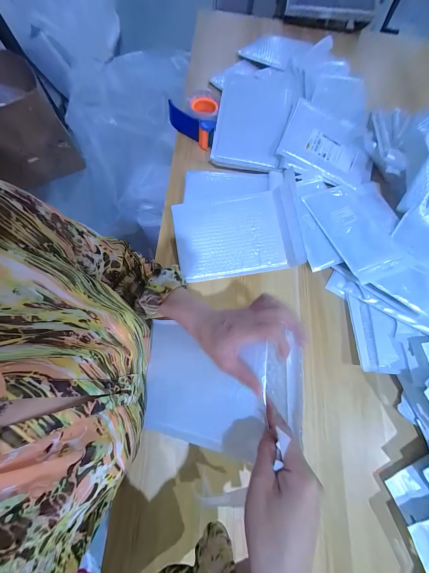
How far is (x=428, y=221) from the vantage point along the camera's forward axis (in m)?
0.436

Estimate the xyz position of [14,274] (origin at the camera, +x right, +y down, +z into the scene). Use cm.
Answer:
(-15.1, -0.9, 15.4)

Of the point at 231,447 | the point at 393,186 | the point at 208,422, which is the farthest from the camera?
the point at 393,186

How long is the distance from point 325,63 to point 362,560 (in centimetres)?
111.4

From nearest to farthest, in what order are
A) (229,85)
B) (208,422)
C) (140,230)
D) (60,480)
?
(60,480) < (208,422) < (229,85) < (140,230)

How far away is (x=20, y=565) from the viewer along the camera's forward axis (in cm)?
13.4

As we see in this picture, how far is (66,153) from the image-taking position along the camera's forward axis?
1.161 metres

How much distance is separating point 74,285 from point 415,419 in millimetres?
566

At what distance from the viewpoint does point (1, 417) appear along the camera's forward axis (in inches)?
5.04

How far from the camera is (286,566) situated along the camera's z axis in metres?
0.154

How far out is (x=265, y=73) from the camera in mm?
595

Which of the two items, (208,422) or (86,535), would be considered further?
(208,422)

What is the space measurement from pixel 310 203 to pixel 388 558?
62.9 cm

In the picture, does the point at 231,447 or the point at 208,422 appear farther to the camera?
the point at 208,422

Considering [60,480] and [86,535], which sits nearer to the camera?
[60,480]

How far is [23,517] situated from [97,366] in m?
0.099

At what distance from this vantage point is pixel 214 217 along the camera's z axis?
0.445 m

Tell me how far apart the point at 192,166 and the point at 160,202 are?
0.375 meters

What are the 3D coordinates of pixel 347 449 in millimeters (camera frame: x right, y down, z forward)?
(235, 288, 362)

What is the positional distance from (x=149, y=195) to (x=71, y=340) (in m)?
0.798

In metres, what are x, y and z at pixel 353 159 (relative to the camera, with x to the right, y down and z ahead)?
(0.348, -0.317, 0.511)

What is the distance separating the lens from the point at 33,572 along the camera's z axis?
0.465 feet

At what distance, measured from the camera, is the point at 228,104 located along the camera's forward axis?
25.22 inches
